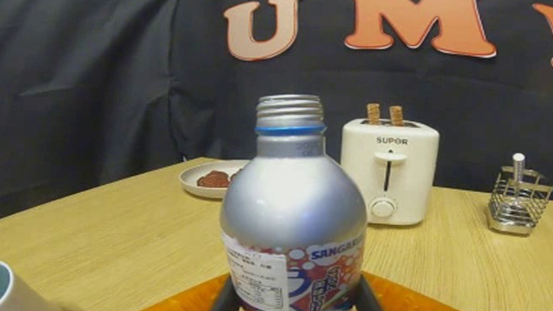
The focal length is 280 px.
**Question:** What is the distance between the camera and the plate at pixel (192, 187)?
**Answer:** 18.7 inches.

**Question:** Of the bottle at pixel (293, 240) and the wooden table at pixel (145, 240), which lies nearer to the camera?
**Answer:** The bottle.

**Question:** The orange mat at pixel (418, 308) vs the white toaster at pixel (390, 172): is the first one nearer the camera? Return a boolean.
**Answer:** True

**Question:** Which of these two is further from the camera: the spot at pixel (449, 64), the spot at pixel (53, 189)?
**Answer:** The spot at pixel (53, 189).

**Question:** Based on this photo, what's the distance between the white toaster at pixel (390, 172) and the orange mat at pixel (418, 308)?
**Answer:** 10.5 inches.

